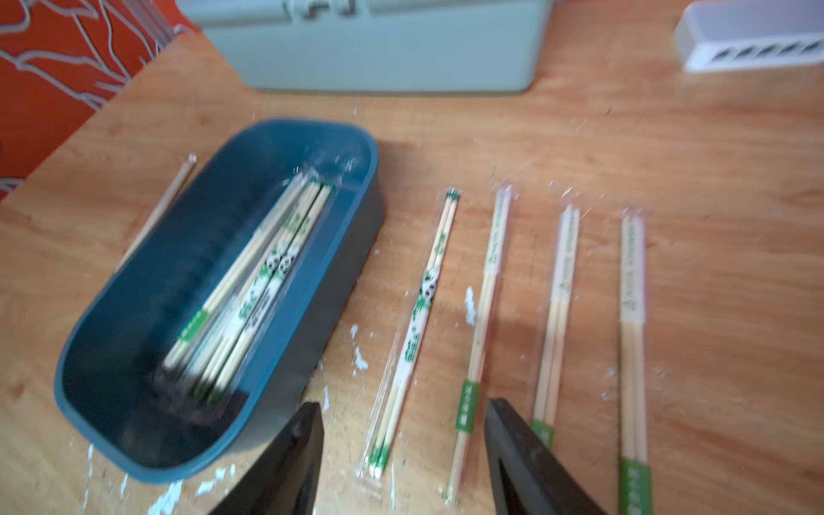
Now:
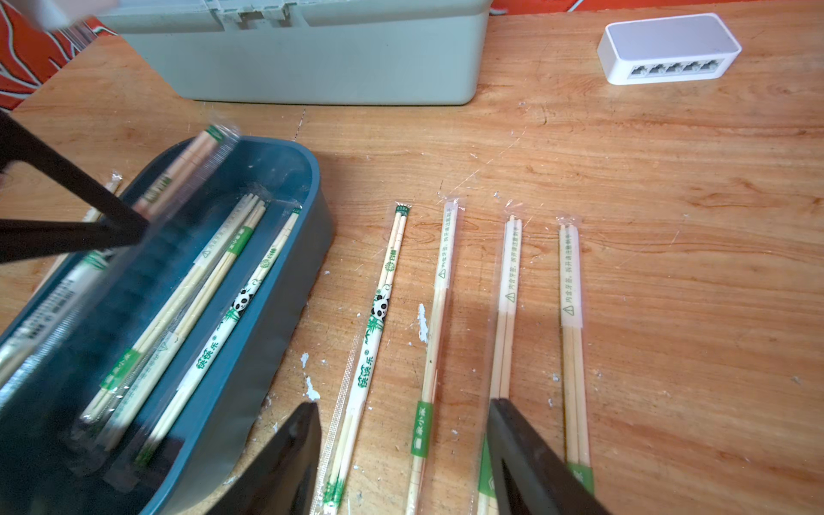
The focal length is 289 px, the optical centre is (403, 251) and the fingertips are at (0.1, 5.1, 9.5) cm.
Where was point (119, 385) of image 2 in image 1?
[193, 339]
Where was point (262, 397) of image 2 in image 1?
[315, 361]
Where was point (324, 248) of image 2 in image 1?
[375, 229]
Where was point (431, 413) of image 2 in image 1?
[477, 393]
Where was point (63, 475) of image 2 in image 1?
[148, 411]
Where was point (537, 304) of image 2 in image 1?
[593, 296]
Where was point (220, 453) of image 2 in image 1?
[279, 406]
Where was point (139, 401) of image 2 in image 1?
[209, 355]
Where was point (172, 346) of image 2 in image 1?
[236, 308]
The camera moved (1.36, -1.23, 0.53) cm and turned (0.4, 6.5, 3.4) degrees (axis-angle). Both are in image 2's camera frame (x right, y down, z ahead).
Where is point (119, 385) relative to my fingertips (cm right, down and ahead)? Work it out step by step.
In image 1: (193, 339)
Lens distortion: small
Without the rotation = (193, 339) rotated by (-0.4, -6.5, -3.4) degrees = (144, 364)
Disparity in x = 144 - 119 = 25 px
Pixels from centre = 144 - 403 = -259 px
Depth = (focal length · move right - pixels from centre · move ahead) / disparity = (289 · 1.36 - (-259) · 0.53) / 25 = (393.04 - (-137.27)) / 25 = 530.31 / 25 = 21.2 cm
Right of the camera ≈ -20.9 cm
Down from the camera ≈ 9.3 cm
Offset = (right, down, depth) - fingertips = (-20.9, 9.3, 21.2) - (0.1, 5.1, 9.5) = (-21.0, 4.2, 11.7) cm
If I closed now, would that point be between the fingertips? no
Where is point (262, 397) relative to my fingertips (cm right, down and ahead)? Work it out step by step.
In image 1: (315, 361)
Lens distortion: small
Without the rotation = (315, 361) rotated by (-0.4, -6.5, -3.4) degrees = (285, 374)
Disparity in x = 285 - 262 = 23 px
Pixels from centre = 285 - 403 = -118 px
Depth = (focal length · move right - pixels from centre · move ahead) / disparity = (289 · 1.36 - (-118) · 0.53) / 23 = (393.04 - (-62.54)) / 23 = 455.58 / 23 = 19.8 cm
Right of the camera ≈ -9.7 cm
Down from the camera ≈ 9.4 cm
Offset = (right, down, depth) - fingertips = (-9.7, 9.4, 19.8) - (0.1, 5.1, 9.5) = (-9.8, 4.3, 10.3) cm
If I closed now, would that point be between the fingertips? no
